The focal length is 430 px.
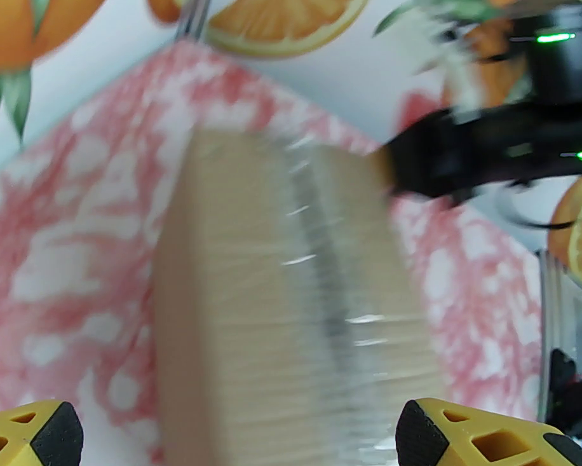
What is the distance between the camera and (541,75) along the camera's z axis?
0.21m

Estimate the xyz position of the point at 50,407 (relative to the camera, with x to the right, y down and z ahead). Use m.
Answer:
(-0.051, 0.040, 0.077)

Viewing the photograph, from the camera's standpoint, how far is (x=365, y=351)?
211 millimetres

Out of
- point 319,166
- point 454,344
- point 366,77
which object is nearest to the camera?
point 319,166

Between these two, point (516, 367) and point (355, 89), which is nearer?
point (516, 367)

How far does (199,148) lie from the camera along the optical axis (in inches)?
9.59

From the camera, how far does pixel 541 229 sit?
2.191ft

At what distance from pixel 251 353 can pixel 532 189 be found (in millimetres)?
624

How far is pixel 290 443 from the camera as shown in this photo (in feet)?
0.55

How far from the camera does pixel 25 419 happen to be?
7.1cm

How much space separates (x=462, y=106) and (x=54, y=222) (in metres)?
0.36

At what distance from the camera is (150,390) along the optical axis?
0.31 meters

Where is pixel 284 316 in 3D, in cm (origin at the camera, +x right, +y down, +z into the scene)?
(-0.2, 4.0, 20.4)

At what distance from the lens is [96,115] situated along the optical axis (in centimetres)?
44.9

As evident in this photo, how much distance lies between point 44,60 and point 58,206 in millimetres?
159

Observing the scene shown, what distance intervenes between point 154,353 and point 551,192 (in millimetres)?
645

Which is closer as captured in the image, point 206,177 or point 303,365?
point 303,365

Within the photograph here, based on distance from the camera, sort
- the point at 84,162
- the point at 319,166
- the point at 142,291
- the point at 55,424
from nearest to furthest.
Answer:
the point at 55,424
the point at 319,166
the point at 142,291
the point at 84,162

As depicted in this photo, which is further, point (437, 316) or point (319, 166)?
point (437, 316)

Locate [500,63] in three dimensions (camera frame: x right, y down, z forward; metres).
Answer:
(0.308, -0.234, 0.517)

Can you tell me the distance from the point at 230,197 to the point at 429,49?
17.8 centimetres

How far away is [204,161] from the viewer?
0.24m

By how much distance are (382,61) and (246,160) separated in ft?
1.40
